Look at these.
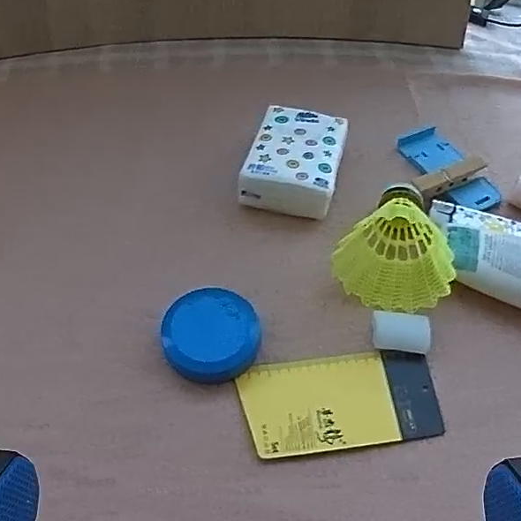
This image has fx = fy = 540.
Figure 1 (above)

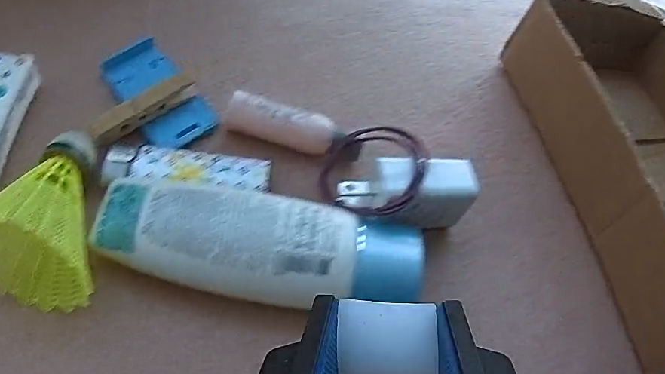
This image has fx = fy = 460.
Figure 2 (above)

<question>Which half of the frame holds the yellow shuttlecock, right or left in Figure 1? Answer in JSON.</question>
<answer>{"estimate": "right"}</answer>
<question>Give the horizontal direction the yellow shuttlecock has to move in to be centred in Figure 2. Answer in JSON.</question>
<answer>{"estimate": "right"}</answer>
